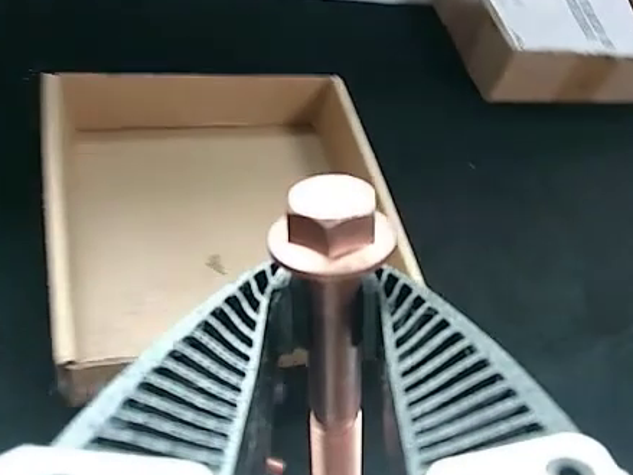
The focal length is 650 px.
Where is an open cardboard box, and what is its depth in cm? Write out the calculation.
Location: (182, 204)
Endpoints: (47, 244), (360, 127)
Span in pixels = √((360 − 47)² + (244 − 127)²) = 334 px
Actual span ≈ 17.0 cm
Distance from the camera = focal length × actual span ÷ span in pixels = 650 × 17.0 ÷ 334 = 33.1 cm
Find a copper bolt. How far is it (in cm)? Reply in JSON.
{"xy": [330, 234], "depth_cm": 11.1}
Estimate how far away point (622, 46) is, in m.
0.56
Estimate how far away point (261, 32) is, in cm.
47.4
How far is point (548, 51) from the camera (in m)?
0.49
